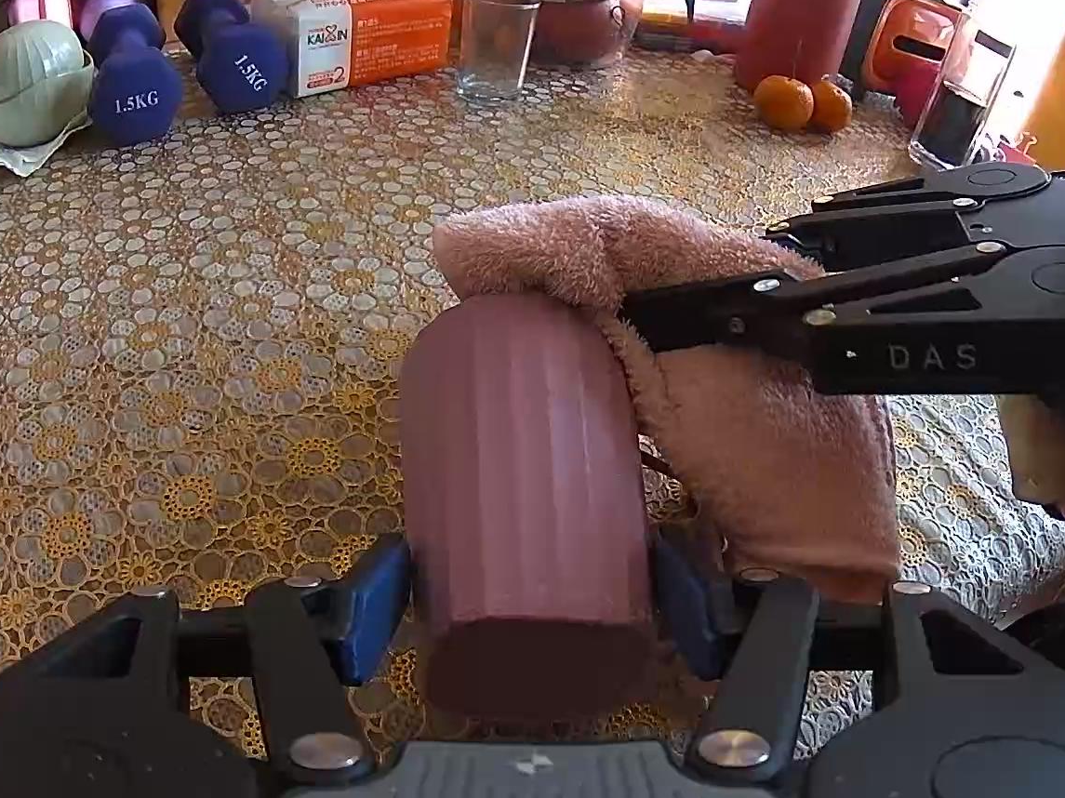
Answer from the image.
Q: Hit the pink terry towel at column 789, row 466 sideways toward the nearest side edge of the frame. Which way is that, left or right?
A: right
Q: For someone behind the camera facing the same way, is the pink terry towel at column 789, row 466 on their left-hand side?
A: no
